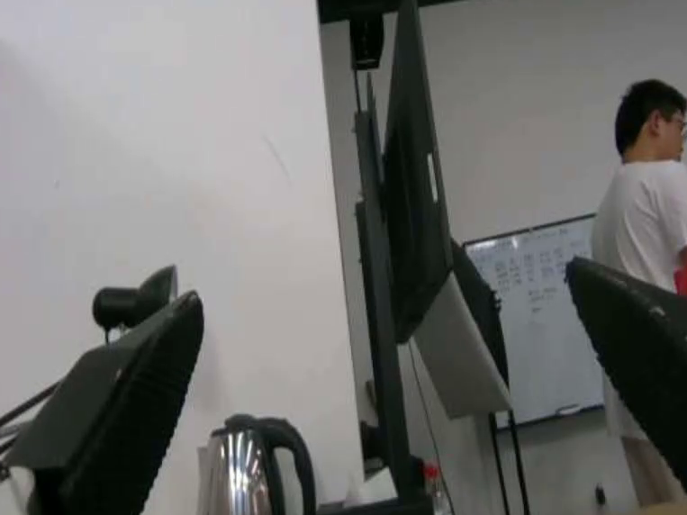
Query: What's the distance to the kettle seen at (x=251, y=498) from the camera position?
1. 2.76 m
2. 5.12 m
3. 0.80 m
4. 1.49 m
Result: 3. 0.80 m
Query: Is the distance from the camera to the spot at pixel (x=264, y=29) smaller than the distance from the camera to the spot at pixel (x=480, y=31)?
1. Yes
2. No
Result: 1. Yes
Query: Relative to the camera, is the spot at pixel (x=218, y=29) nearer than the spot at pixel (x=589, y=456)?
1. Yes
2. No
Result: 1. Yes
